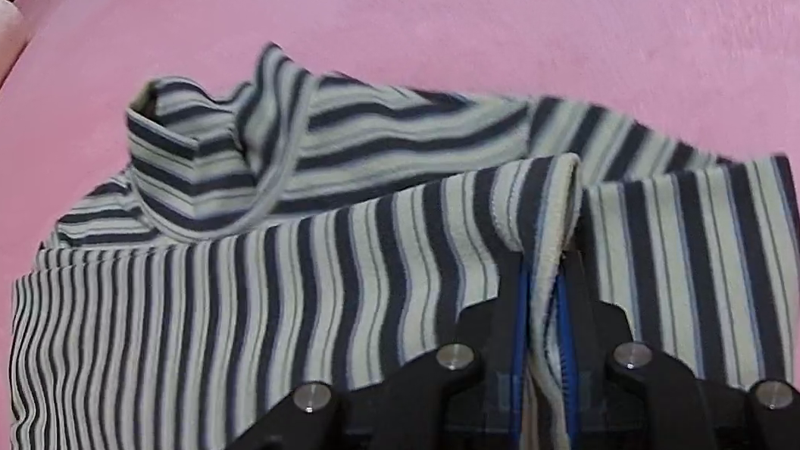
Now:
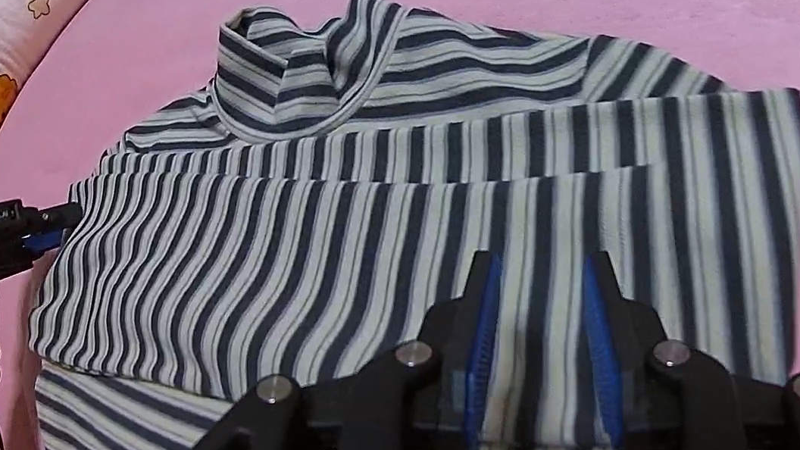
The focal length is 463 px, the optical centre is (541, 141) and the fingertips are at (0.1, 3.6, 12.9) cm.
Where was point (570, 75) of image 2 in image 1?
[511, 150]
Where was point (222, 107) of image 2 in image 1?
[142, 198]
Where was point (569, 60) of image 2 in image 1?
[508, 131]
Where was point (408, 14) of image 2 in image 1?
[319, 85]
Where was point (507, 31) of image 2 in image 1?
[434, 94]
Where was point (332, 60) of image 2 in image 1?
[243, 142]
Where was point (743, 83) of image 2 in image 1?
[718, 143]
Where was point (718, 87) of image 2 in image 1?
[689, 158]
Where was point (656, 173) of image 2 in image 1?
[621, 275]
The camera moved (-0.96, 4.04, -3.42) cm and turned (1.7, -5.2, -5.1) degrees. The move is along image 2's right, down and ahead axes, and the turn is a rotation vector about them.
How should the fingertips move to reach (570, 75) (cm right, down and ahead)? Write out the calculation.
Same point in image 1: (511, 150)
Lens distortion: small
With the camera's turn undone = (511, 150) rotated by (-1.7, 5.2, 5.1) degrees = (552, 163)
Parallax in y = 163 - 75 = 88 px
Pixels from centre = 163 - 141 = 22 px
Depth = (focal length * move down - pixels from centre * move ahead) / parallax = (463 * 4.04 - 22 * (-3.42)) / 88 = (1870.52 - (-75.24)) / 88 = 1945.76 / 88 = 22.1 cm
Right of the camera = (x - centre x) * depth / focal length = (570 - 541) * 22.1 / 463 = 1.4 cm
Down from the camera = (y - centre y) * depth / focal length = (75 - 141) * 22.1 / 463 = -3.2 cm
From the fingertips = (right, down, depth) - fingertips = (1.4, -3.2, 22.1) - (0.1, 3.6, 12.9) = (1.3, -6.8, 9.2) cm
Between the fingers? no
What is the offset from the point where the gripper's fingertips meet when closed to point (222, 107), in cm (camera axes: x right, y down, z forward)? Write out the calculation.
Same point in image 1: (142, 198)
Lens distortion: too large to triangulate
Estimated depth ≈ 25.0 cm
Right of the camera ≈ -20.9 cm
Down from the camera ≈ -2.2 cm
From the fingertips = (right, down, depth) - fingertips = (-20.9, -2.2, 25.0) - (0.1, 3.6, 12.9) = (-21.0, -5.8, 12.1) cm
Between the fingers? no
